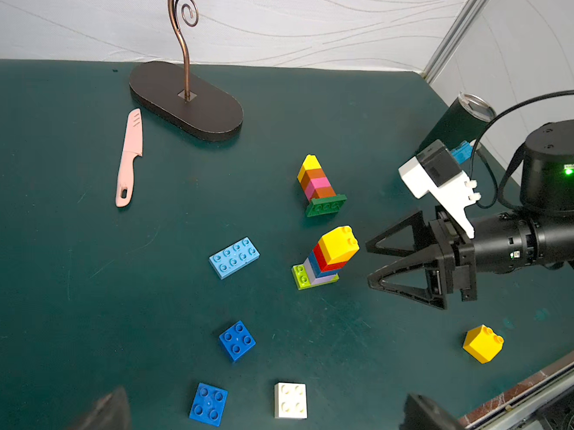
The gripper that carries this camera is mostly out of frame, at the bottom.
[request] Report the depth value at the loose yellow brick at (483, 344). Use cm.
[reply] 39.7 cm
[request] Report the depth value at the green-based tower at (318, 185). Use cm.
[reply] 45.7 cm
[request] Report the depth value at the lime-based tower at (328, 262). Use cm.
[reply] 34.9 cm
[request] Report the depth value at the pink knife. Use cm.
[reply] 44.5 cm
[request] Report the depth value at the light-blue long brick at (234, 257). Use cm.
[reply] 39.5 cm
[request] Report the depth value at the white brick at (290, 401). Use cm.
[reply] 31.6 cm
[request] gripper to the loose yellow brick at (483, 344): go left or go right?
[reply] right
[request] Q: in the gripper's own frame, how should the end effector translate to align with the pink knife? Use cm.
[reply] 20.8 cm left, 0.3 cm up
